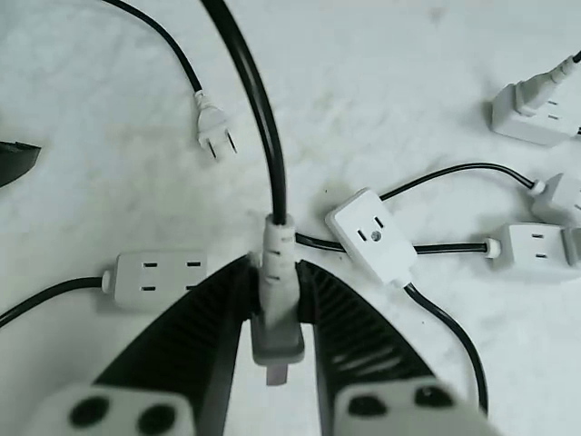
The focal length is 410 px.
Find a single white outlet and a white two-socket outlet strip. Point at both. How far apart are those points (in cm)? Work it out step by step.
Single white outlet: pixel (371, 232), depth ~ 22.6 cm
White two-socket outlet strip: pixel (155, 277), depth ~ 21.1 cm
Difference across the image ~ 11.6 cm
Depth difference = 22.6 - 21.1 = 1.5 cm
Straight-line distance = sqrt(difference across the image**2 + depth difference**2) = sqrt(11.6**2 + 1.5**2) = 11.7 cm
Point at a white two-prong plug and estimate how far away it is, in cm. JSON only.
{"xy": [275, 273], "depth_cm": 11.9}
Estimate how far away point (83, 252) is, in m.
0.229
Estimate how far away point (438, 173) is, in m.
0.264
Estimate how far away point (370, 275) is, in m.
0.234
